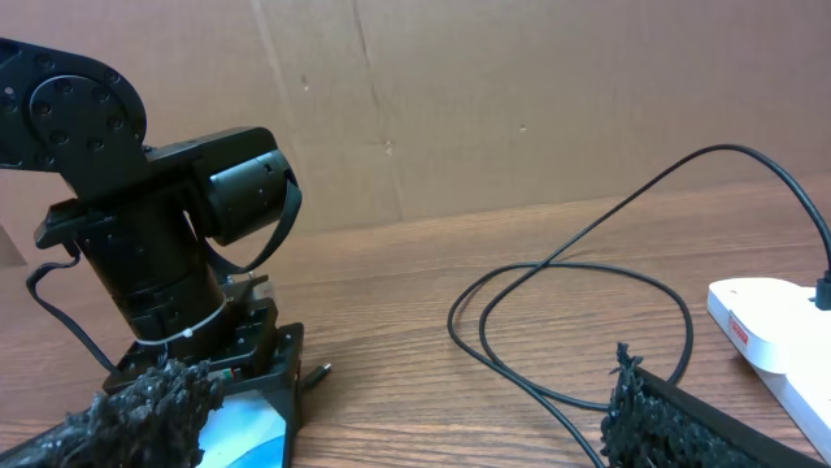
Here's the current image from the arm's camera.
Question: How much more must the gripper move forward for its fingers to be level with the stubby black connector?
Answer: 16.0 cm

Question: Is it a move to the right to line the TCP up with the stubby black connector?
Answer: Yes

